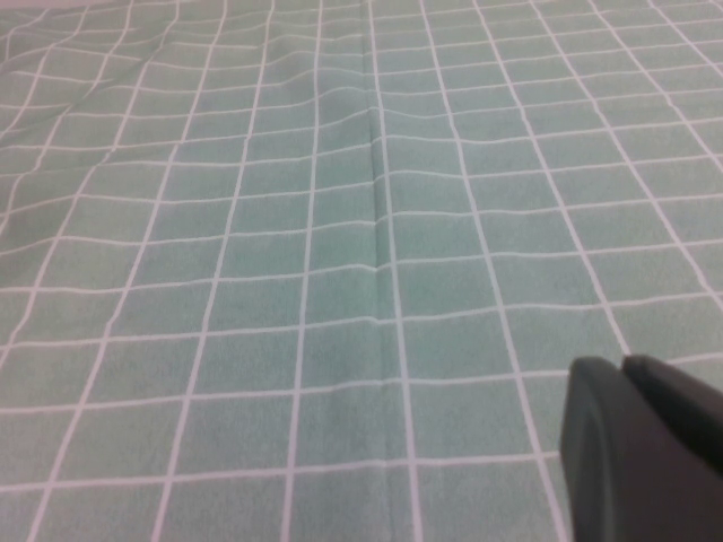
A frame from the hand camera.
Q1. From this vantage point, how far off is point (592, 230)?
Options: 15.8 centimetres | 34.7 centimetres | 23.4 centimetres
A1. 34.7 centimetres

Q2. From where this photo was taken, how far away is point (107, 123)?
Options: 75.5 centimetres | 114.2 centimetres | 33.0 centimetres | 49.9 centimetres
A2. 49.9 centimetres

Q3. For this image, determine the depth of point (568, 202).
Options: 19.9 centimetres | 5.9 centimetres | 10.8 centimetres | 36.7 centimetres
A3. 36.7 centimetres

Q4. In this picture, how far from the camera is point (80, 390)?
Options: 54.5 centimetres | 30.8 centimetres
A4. 30.8 centimetres

